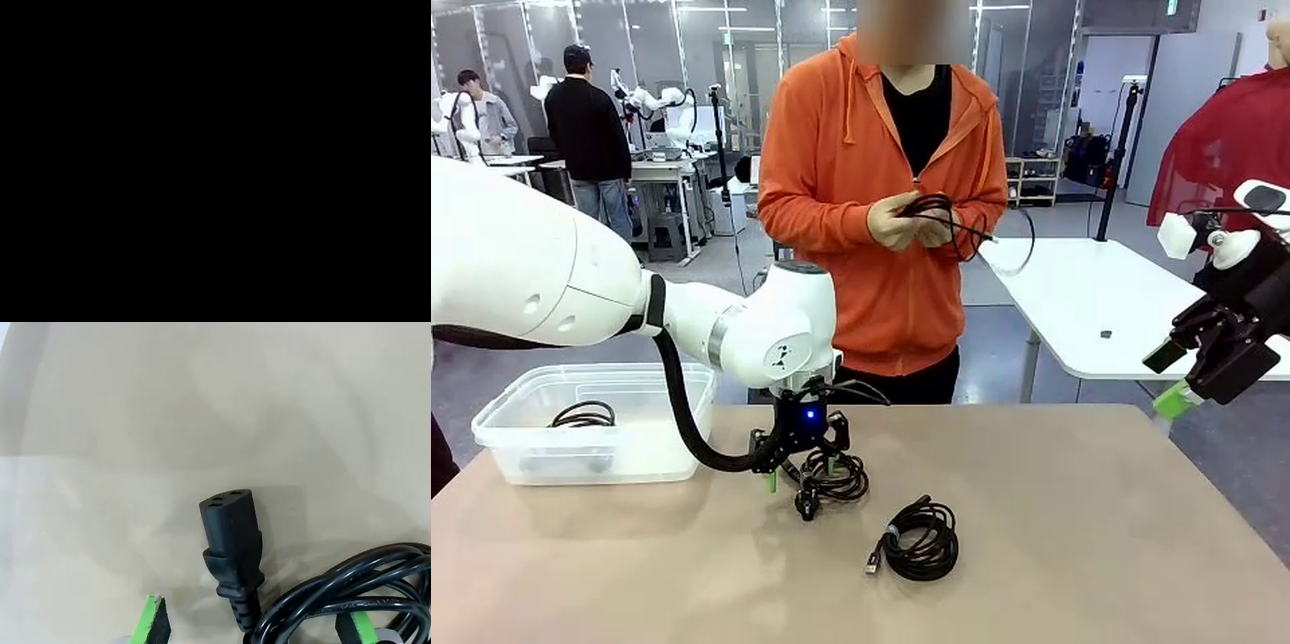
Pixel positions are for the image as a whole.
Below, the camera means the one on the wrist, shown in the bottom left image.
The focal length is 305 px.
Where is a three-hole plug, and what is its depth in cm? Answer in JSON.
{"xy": [230, 536], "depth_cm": 11.1}
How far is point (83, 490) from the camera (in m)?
0.130
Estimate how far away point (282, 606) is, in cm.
11.7
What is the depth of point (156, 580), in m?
0.145
